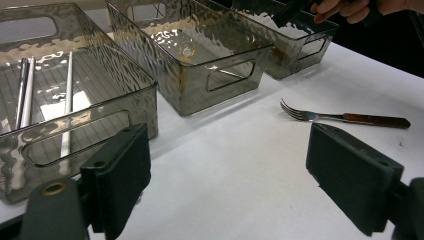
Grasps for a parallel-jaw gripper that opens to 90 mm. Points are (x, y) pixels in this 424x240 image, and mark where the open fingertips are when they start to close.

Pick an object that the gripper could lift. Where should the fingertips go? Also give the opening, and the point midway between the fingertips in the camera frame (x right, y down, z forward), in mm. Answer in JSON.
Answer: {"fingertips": [[368, 112], [380, 134]], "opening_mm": 48, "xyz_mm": [245, 4, 325]}

